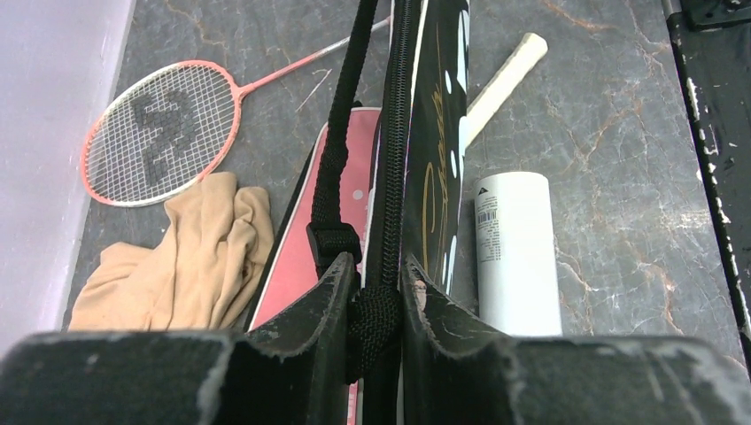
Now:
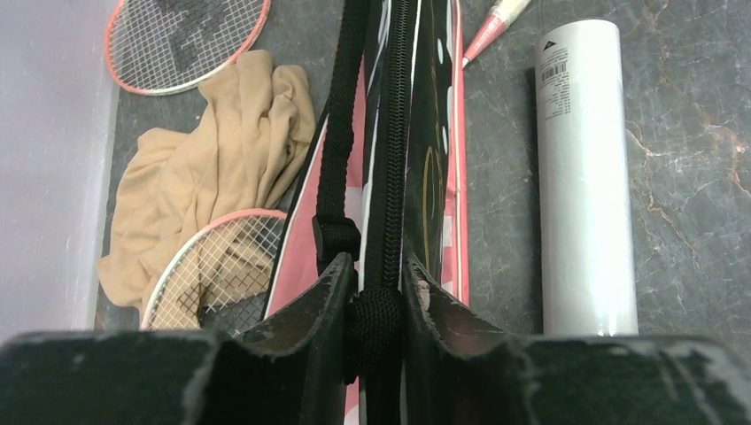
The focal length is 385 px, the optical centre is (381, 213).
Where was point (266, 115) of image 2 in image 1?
[224, 239]
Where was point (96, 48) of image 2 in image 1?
[72, 158]
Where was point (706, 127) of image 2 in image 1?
[638, 265]
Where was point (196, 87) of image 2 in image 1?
[163, 202]
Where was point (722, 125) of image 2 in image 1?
[652, 263]
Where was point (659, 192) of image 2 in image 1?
[599, 328]
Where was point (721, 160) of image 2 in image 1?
[653, 298]
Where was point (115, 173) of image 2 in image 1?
[77, 282]
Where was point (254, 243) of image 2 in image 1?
hidden
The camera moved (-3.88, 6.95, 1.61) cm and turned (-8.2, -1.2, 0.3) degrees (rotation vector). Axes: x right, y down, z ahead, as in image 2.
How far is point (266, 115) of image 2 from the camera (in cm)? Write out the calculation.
Same point in image 1: (224, 239)
Lens distortion: small
With the camera's turn undone = (224, 239) rotated by (8.2, 1.2, -0.3) degrees = (233, 185)
Parallax in y = 185 − 115 = 70 px
Pixels from centre = 185 − 213 = -28 px
Depth = (focal length × move down − pixels from centre × move ahead) / parallax = (385 × 6.95 − (-28) × 1.61) / 70 = (2675.75 − (-45.08)) / 70 = 2720.83 / 70 = 38.9 cm
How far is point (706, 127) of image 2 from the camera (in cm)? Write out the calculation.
Same point in image 1: (638, 265)
Lens distortion: small
With the camera's turn undone = (638, 265) rotated by (8.2, 1.2, -0.3) degrees = (648, 209)
Parallax in y = 209 − 127 = 82 px
Pixels from centre = 209 − 213 = -4 px
Depth = (focal length × move down − pixels from centre × move ahead) / parallax = (385 × 6.95 − (-4) × 1.61) / 82 = (2675.75 − (-6.44)) / 82 = 2682.19 / 82 = 32.7 cm
